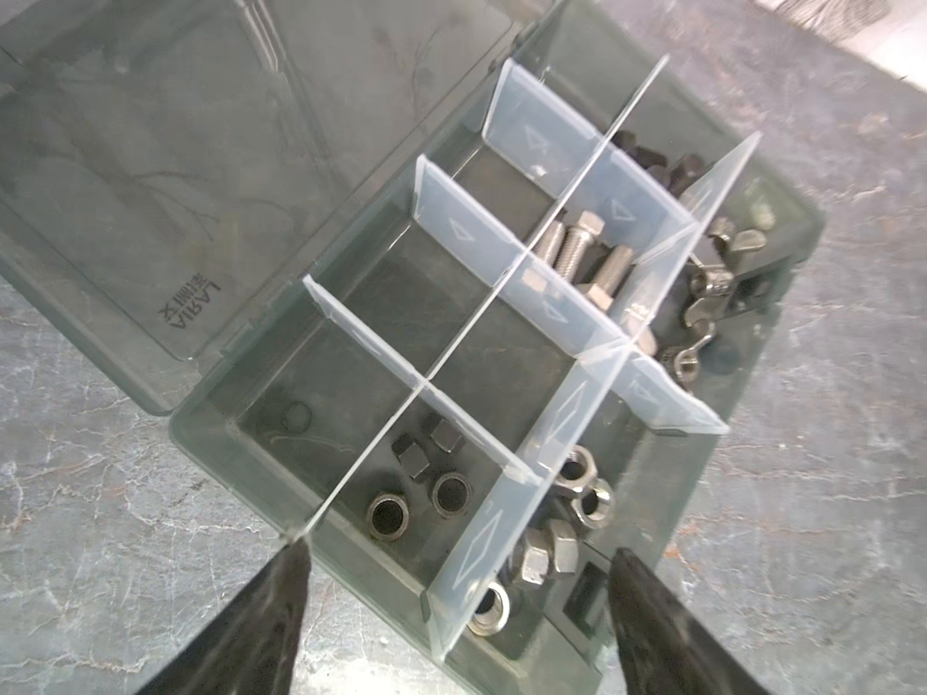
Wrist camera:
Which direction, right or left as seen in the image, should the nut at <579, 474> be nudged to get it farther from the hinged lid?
Right.

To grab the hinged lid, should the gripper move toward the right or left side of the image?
Left.

